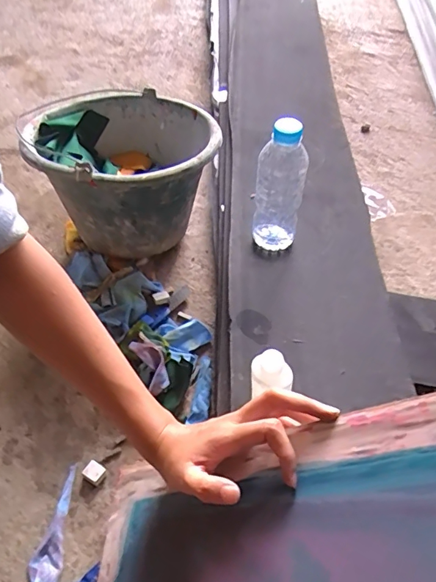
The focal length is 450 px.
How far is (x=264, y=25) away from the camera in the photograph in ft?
3.089

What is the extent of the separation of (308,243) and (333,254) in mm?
37

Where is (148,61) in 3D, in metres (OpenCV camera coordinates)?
(-0.155, -0.513, 1.013)

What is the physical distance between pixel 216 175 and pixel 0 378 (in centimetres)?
44.1

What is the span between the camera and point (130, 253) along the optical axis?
0.630 metres

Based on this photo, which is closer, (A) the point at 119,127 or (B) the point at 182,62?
(A) the point at 119,127

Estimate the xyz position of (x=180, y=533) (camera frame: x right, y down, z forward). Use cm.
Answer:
(-3.1, 19.7, 36.8)

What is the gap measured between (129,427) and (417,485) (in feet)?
0.715

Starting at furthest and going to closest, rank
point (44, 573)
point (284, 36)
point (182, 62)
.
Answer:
1. point (182, 62)
2. point (284, 36)
3. point (44, 573)

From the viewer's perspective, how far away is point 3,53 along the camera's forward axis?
1.009 meters

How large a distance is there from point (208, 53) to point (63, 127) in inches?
20.79

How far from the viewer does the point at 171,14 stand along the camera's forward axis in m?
1.152

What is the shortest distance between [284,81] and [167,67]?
12.29 inches

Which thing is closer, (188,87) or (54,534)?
(54,534)

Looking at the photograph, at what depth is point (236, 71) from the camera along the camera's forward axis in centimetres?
86.0

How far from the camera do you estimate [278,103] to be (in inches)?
31.67

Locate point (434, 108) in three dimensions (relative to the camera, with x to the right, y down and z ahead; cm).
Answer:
(45.6, -38.4, 95.3)

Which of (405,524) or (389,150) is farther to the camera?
(389,150)

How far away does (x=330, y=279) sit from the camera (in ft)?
1.834

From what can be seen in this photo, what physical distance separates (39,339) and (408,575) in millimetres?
299

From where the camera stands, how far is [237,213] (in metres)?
0.629

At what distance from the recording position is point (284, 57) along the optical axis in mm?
858

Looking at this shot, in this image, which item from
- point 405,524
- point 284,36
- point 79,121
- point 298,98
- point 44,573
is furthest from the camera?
point 284,36
